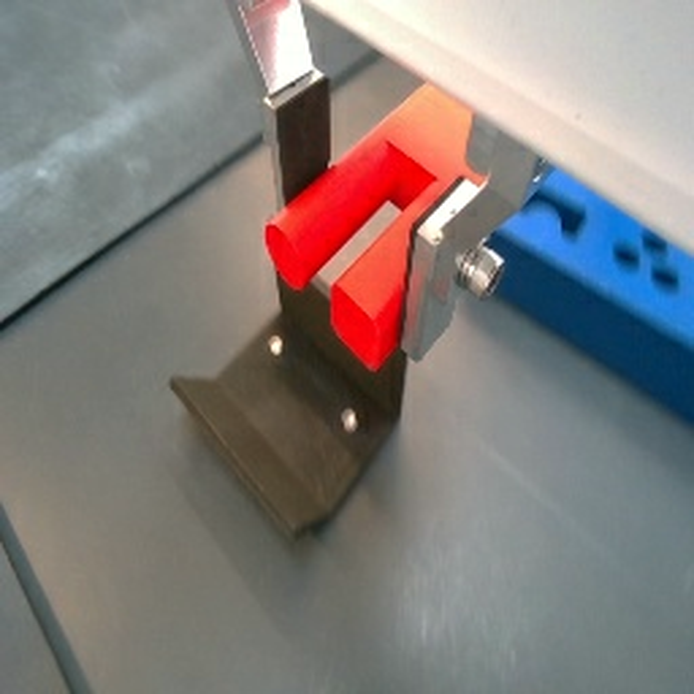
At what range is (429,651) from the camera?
0.775ft

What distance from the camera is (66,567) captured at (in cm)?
26.3

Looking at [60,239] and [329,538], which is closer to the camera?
[329,538]

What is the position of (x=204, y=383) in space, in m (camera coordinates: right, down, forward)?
(-0.097, 0.020, 0.304)

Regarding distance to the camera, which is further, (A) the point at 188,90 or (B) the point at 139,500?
(A) the point at 188,90

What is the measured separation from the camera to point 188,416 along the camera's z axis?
0.313m

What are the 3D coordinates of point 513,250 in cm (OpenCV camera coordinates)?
(13.5, -5.6, 32.6)

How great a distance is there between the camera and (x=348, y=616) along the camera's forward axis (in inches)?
9.69

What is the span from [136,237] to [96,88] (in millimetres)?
109

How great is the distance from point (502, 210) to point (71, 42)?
44.4 cm

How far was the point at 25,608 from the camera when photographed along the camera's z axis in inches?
9.52

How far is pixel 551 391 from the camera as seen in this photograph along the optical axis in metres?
0.314

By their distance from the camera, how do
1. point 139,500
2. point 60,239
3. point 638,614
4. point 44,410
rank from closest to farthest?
1. point 638,614
2. point 139,500
3. point 44,410
4. point 60,239

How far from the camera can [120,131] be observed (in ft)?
1.318

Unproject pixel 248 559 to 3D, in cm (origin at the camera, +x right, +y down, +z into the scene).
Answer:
(-5.7, 10.0, 26.3)

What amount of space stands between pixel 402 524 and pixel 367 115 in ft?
1.207

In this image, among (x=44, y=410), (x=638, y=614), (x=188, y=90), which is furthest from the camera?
(x=188, y=90)

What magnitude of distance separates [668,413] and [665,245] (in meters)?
0.094

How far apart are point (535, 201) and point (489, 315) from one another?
84mm

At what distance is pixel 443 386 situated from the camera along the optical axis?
0.318 metres

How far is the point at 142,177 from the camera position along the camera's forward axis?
40.9 centimetres

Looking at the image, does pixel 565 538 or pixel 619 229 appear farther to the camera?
pixel 619 229

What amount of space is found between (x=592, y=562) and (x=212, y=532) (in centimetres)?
23.7
